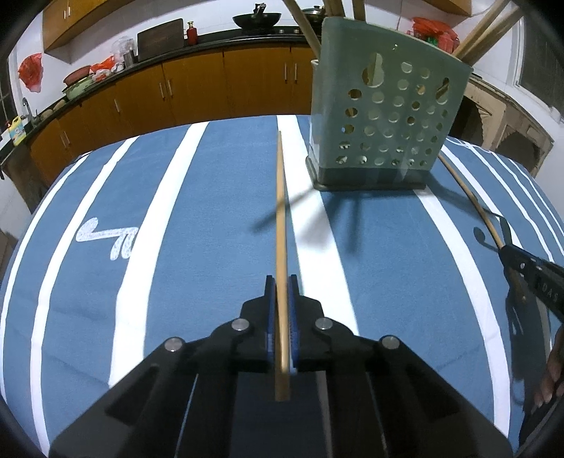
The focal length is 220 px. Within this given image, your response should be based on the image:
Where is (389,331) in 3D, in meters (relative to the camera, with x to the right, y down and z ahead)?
(0.065, 0.061, 0.109)

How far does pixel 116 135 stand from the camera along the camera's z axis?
112.8cm

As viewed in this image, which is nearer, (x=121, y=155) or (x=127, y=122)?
(x=121, y=155)

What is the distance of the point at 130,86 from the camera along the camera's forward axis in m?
0.890

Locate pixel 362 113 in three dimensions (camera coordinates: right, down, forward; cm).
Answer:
(5.8, -8.3, 13.2)

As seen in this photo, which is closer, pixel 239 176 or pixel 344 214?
pixel 344 214

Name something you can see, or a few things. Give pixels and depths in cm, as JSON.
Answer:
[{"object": "pale wooden chopstick", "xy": [281, 225], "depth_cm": 15.8}, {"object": "striped desk", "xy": [198, 217], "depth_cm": 16.7}]

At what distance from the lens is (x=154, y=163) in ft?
0.735

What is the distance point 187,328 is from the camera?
0.363ft

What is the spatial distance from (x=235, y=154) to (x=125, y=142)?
22.9 cm

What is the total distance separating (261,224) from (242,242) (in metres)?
0.021

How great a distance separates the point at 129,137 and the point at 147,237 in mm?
1564

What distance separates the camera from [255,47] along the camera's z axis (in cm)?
87.2

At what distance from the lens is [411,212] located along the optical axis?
171mm

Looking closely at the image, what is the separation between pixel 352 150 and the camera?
0.518 ft

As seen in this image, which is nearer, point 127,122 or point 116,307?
point 116,307

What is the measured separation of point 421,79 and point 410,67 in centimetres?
1.4

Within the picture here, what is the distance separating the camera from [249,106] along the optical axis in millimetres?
1170
